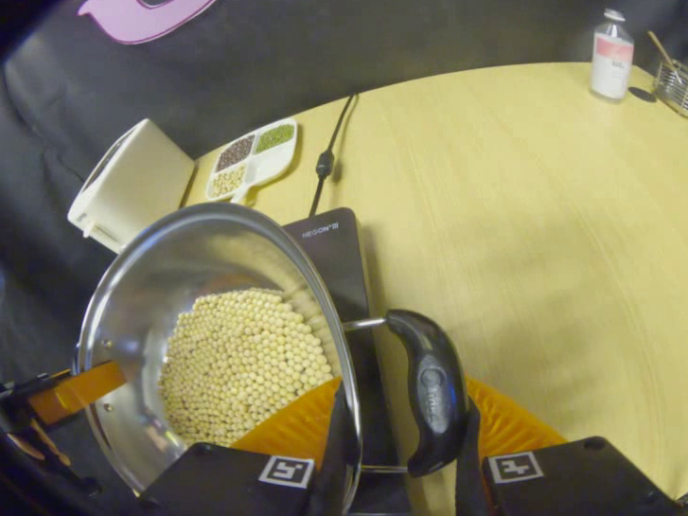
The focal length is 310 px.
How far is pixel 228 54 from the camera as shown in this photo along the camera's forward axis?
324mm

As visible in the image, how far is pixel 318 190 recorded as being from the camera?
32.2 centimetres

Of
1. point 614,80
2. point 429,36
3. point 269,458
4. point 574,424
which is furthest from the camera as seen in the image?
point 429,36

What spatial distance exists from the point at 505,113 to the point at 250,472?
0.455 m

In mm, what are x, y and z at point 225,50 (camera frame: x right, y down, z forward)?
(-189, -333, 317)

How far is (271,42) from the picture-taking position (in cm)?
32.4

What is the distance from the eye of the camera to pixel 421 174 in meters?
0.314

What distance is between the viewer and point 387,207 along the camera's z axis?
308 mm

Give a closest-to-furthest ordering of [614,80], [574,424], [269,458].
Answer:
[269,458] < [574,424] < [614,80]

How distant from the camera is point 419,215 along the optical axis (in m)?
0.290

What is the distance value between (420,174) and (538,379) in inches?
10.16

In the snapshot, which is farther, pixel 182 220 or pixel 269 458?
pixel 182 220

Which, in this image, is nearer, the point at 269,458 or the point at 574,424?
the point at 269,458

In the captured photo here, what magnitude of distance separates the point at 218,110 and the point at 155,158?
13.7 centimetres

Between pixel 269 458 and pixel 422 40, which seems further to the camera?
pixel 422 40

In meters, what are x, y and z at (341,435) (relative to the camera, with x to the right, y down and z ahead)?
(-0.004, 0.072, 0.092)

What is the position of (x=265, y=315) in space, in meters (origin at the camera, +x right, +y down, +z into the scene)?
(-0.059, 0.047, 0.215)

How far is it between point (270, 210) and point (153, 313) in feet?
0.666

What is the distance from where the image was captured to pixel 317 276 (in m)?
0.134

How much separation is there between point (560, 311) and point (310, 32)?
49.5cm

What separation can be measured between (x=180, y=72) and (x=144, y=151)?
153 millimetres

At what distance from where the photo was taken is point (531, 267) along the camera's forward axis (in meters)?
0.222

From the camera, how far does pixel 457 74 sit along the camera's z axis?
0.404m
